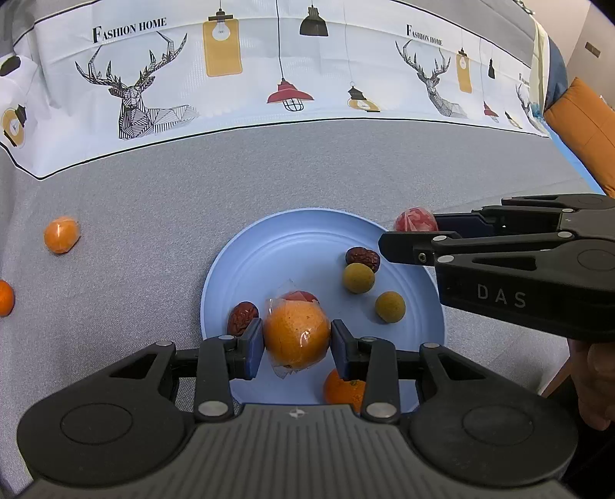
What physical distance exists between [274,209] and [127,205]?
163 millimetres

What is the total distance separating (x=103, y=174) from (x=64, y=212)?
71 mm

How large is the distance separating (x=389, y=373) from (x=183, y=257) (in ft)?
0.711

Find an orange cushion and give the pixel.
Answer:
[584, 127]

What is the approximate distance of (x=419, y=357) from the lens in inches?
3.60

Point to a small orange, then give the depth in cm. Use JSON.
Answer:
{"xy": [342, 388], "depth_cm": 17.7}

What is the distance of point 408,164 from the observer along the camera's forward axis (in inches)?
15.06

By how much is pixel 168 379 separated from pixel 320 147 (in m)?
0.351

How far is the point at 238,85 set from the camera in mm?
394

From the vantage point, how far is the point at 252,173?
0.320 meters

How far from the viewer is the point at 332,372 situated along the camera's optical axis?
18.7cm

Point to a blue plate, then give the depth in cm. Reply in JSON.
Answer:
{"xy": [285, 253], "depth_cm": 25.6}

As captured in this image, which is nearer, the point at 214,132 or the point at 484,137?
the point at 214,132

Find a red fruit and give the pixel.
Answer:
(298, 296)

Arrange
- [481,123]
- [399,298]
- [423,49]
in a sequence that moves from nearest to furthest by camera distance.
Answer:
[399,298], [423,49], [481,123]

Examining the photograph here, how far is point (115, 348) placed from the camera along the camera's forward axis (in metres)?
0.186

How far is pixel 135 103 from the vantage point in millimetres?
343

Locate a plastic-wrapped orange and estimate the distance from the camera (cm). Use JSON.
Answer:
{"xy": [296, 334], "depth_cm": 13.0}

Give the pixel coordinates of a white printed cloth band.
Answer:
(269, 77)

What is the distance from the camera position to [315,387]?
19.6 centimetres

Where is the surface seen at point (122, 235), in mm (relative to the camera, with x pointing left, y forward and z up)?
(176, 245, 20)

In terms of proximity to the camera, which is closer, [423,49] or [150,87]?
[150,87]

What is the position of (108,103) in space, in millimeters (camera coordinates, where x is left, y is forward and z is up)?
(302, 327, 243)
